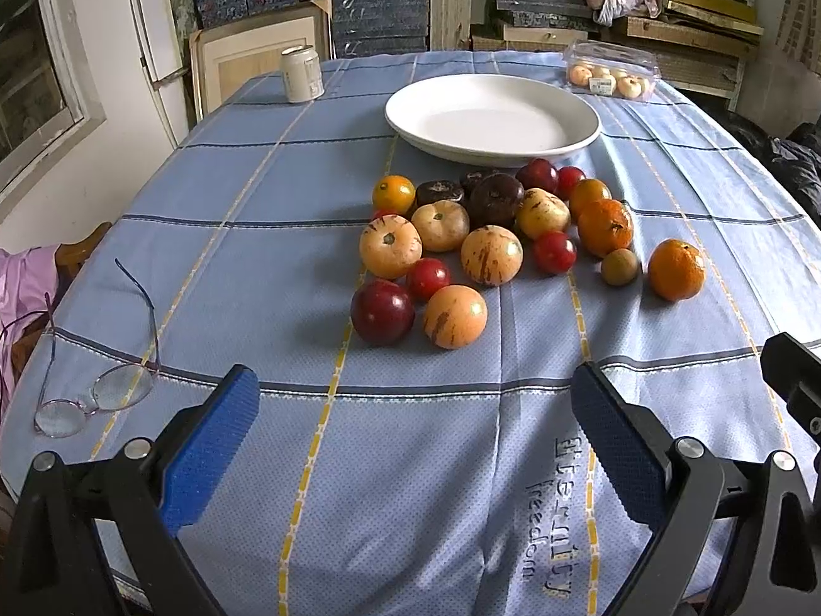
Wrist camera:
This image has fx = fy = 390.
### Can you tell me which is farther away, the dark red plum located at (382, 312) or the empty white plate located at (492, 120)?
the empty white plate

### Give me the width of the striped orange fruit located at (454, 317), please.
3.9 centimetres

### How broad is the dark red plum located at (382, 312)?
4.0 centimetres

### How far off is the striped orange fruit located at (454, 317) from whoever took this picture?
23.0 centimetres

